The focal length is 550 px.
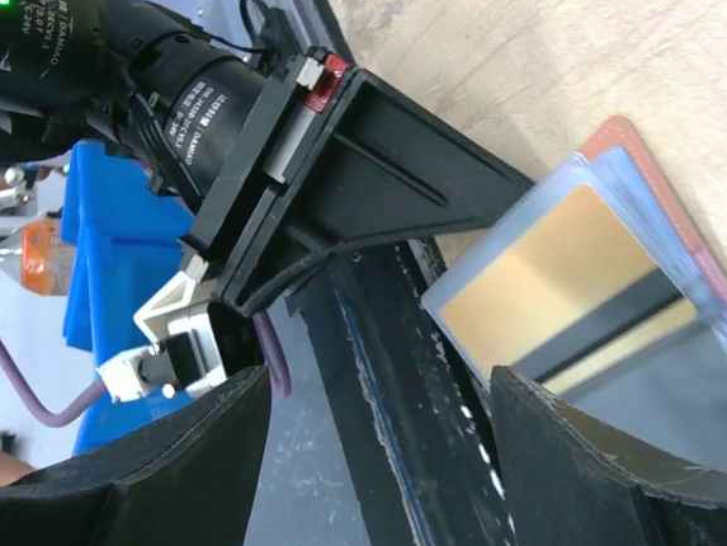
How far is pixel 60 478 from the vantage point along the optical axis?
0.070 metres

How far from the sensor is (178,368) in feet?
0.779

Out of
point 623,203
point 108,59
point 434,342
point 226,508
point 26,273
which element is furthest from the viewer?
point 26,273

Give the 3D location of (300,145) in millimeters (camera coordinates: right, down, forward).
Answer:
(-22, -45, 199)

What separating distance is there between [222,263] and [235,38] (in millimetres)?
384

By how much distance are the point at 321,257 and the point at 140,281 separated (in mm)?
351

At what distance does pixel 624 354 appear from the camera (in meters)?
0.179

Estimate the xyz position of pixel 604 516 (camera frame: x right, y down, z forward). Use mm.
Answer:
(31, 31, 69)

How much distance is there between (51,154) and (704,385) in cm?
28.1

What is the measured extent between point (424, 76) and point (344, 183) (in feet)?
0.376

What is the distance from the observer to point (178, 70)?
21.2 centimetres

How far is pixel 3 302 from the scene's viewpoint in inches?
103.77

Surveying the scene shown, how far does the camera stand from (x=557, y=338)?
0.660 feet

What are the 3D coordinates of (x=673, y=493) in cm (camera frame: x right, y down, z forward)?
(3.5, 2.5, 6.0)

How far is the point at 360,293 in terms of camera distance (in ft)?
1.081

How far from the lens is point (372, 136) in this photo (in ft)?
0.668

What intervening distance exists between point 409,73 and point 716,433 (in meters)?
0.228

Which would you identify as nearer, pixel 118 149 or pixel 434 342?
pixel 434 342

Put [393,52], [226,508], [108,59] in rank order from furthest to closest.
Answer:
[393,52] > [108,59] > [226,508]

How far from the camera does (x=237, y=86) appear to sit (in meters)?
0.212

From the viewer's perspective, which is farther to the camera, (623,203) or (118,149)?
(118,149)

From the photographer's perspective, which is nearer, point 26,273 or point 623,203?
point 623,203

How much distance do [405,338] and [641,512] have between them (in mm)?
235
